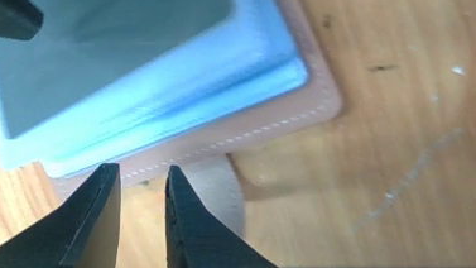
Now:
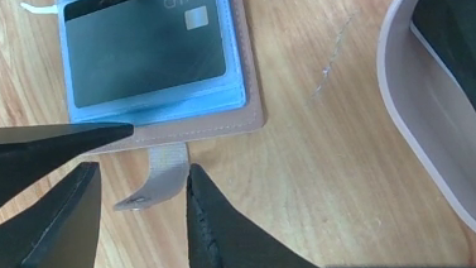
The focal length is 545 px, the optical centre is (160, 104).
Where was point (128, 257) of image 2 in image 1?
out of view
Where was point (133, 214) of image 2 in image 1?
out of view
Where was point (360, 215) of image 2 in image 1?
out of view
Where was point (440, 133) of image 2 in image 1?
out of view
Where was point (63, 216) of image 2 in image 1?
on the gripper
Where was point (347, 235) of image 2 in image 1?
out of view
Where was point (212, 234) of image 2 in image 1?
on the gripper
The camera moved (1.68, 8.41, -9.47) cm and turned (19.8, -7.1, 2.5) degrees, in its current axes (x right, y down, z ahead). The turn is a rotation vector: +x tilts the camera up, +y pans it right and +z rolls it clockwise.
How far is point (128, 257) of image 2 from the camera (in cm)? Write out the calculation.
In image 1: out of view, so can't triangulate
Depth by eye: about 27.9 cm
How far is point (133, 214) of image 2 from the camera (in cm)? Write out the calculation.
In image 1: out of view, so can't triangulate
Depth by eye: about 27.6 cm
